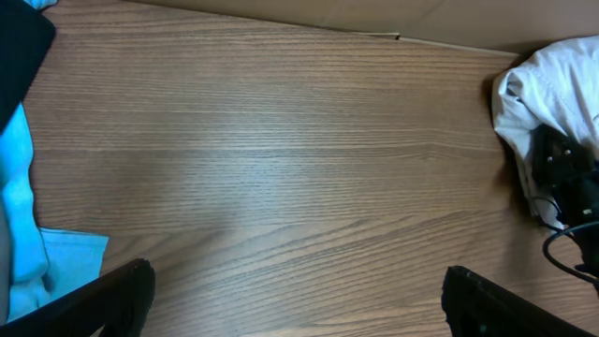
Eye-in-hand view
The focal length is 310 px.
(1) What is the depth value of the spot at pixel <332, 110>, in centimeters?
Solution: 40.2
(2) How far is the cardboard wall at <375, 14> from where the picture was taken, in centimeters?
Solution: 39.7
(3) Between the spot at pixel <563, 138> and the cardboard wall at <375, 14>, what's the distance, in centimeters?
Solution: 33.1
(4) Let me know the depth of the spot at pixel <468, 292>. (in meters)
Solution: 0.082
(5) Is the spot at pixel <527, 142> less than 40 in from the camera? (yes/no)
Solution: yes
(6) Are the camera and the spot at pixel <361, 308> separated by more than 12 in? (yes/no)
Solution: yes
